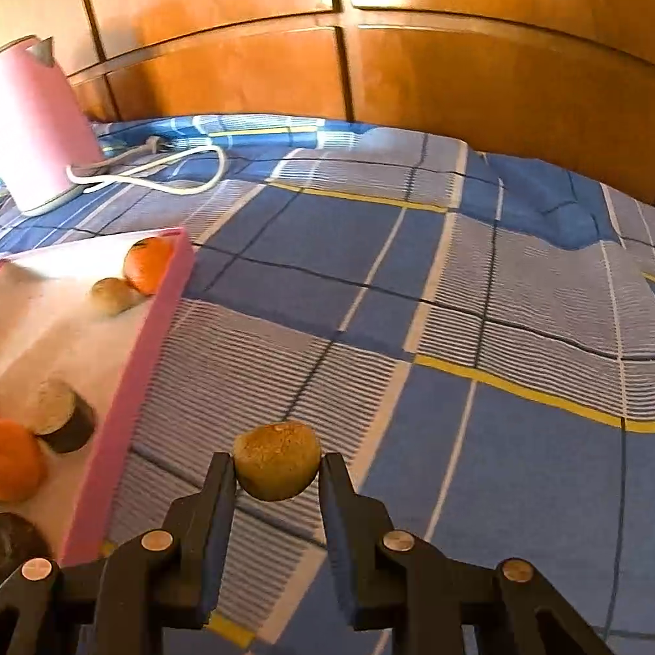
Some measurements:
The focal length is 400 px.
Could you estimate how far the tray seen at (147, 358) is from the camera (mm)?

~203 millimeters

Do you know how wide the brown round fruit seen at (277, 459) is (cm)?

~2.6 centimeters

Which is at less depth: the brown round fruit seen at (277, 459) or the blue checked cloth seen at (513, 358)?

the brown round fruit

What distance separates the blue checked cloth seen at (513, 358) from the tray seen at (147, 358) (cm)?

~19.6 centimeters

